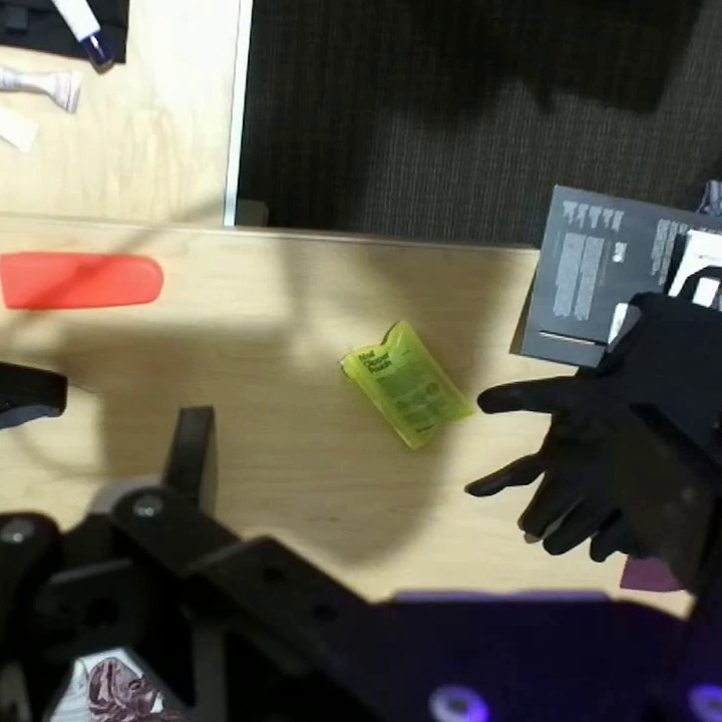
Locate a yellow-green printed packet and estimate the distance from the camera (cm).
x=408, y=387, 56.3cm
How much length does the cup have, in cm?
I can't find the cup in this picture.
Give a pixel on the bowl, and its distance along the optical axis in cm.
There isn't a bowl in this view.
